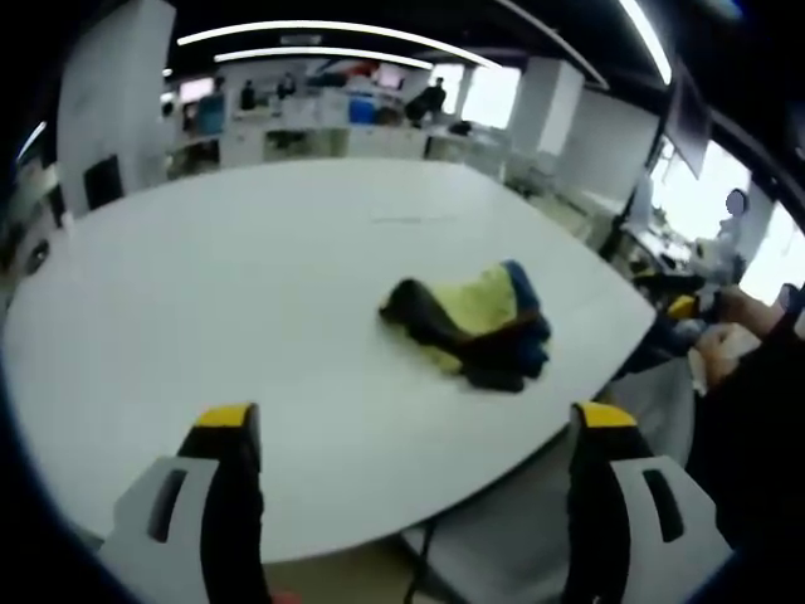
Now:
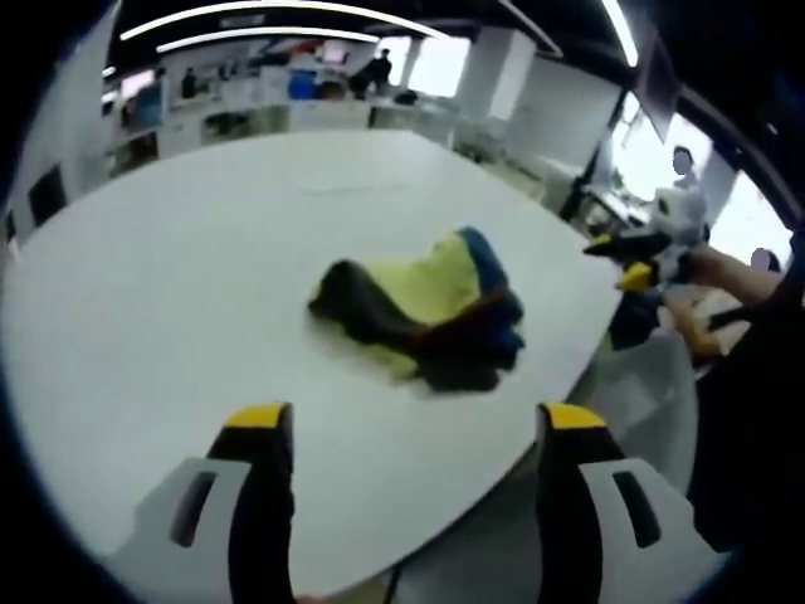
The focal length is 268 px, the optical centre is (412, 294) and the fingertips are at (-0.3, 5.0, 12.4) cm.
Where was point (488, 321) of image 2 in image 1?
[520, 337]
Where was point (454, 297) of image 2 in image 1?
[495, 316]
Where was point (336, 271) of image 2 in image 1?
[403, 286]
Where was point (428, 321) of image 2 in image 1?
[473, 332]
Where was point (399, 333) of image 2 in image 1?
[450, 338]
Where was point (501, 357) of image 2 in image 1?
[528, 367]
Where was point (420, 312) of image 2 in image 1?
[467, 325]
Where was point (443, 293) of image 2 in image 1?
[486, 312]
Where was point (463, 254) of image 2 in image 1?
[505, 282]
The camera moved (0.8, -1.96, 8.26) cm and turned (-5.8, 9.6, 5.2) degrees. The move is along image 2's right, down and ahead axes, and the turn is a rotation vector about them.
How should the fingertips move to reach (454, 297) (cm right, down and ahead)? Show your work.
In image 1: (495, 316)
Lens distortion: small
Without the rotation = (495, 316) rotated by (5.8, -9.6, -5.2) degrees = (448, 283)
Disparity in y = 283 - 297 = -14 px
Pixels from centre = 283 - 294 = -11 px
Depth = (focal length × move down - pixels from centre × move ahead) / disparity = (268 × (-1.96) - (-11) × 8.26) / (-14) = (-525.28 - (-90.86)) / (-14) = -434.42 / (-14) = 31.0 cm
Right of the camera ≈ 5.0 cm
Down from the camera ≈ 0.4 cm
From the fingertips = (right, down, depth) - fingertips = (5.0, 0.4, 31.0) - (-0.3, 5.0, 12.4) = (5.3, -4.6, 18.6) cm
Between the fingers? no
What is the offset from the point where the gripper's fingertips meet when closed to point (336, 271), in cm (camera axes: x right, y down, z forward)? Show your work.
In image 1: (403, 286)
Lens distortion: too large to triangulate
Depth by eye ≈ 30.5 cm
Right of the camera ≈ -8.9 cm
Down from the camera ≈ -2.7 cm
From the fingertips = (right, down, depth) - fingertips = (-8.9, -2.7, 30.5) - (-0.3, 5.0, 12.4) = (-8.6, -7.7, 18.1) cm
Between the fingers? no
